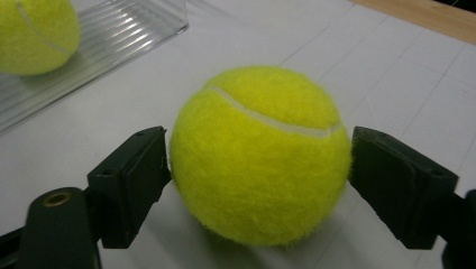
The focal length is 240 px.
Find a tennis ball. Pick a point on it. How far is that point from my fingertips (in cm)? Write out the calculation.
Where the fingertips would meet: pixel (256, 153), depth ≈ 11.2 cm
Tennis ball: pixel (259, 142), depth ≈ 6.6 cm
Forward = object depth - fingertip depth = 6.6 - 11.2 = -4.6 cm
Right of the fingertips ≈ -0.3 cm
Down from the fingertips ≈ -0.6 cm
Total distance = √(forward² + right² + down²) = √((-4.6)² + (-0.3)² + (-0.6)²) = 4.6 cm
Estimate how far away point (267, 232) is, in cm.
7.2
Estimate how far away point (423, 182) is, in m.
0.067
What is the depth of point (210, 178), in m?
0.070
